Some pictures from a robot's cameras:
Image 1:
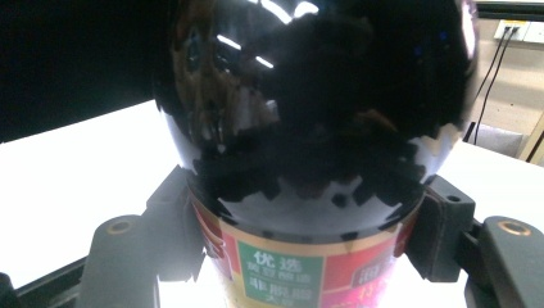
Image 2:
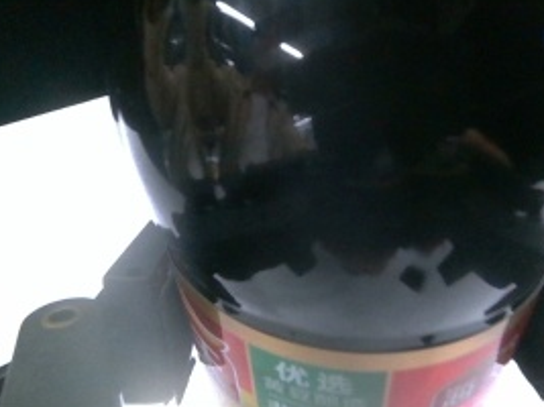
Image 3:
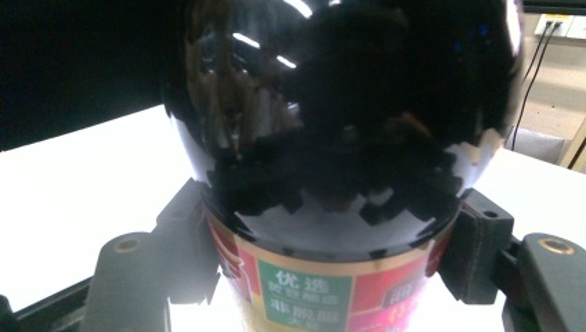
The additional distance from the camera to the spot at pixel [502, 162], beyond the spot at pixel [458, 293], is 24 centimetres.
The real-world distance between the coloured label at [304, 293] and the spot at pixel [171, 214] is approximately 4 centimetres.
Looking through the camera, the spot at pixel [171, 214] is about 8 centimetres away.
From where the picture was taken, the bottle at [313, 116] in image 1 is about 4 centimetres away.
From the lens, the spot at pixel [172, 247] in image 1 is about 8 centimetres away.
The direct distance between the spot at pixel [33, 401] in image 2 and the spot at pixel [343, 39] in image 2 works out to 5 centimetres.
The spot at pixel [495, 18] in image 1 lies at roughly 78 centimetres from the camera.
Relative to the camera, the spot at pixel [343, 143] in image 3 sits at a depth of 4 centimetres.
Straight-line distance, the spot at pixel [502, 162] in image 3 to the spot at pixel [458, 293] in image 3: 30 centimetres.
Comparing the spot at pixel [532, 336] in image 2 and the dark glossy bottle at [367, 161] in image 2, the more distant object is the spot at pixel [532, 336] in image 2.
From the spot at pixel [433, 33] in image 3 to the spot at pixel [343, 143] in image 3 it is 2 centimetres.
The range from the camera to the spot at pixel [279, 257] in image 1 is 6 centimetres.
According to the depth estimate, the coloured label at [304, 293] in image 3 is 7 centimetres from the camera.
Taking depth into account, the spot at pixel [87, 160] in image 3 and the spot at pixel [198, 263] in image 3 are 33 centimetres apart.
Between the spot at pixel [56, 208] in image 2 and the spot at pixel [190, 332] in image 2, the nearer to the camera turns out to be the spot at pixel [190, 332] in image 2.
